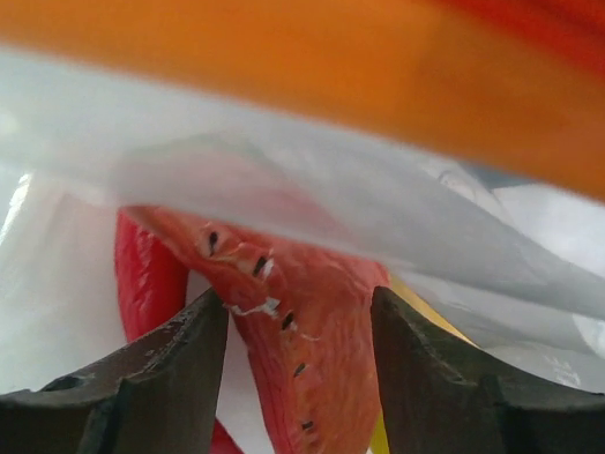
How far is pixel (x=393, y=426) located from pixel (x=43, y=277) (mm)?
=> Approximately 109 mm
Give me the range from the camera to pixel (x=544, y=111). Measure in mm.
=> Approximately 139 mm
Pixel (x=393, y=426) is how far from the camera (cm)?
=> Approximately 11.5 cm
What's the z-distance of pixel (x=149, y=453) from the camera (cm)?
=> Approximately 7.2 cm
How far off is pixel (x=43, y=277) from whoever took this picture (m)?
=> Approximately 0.133 m
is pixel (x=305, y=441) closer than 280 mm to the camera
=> Yes
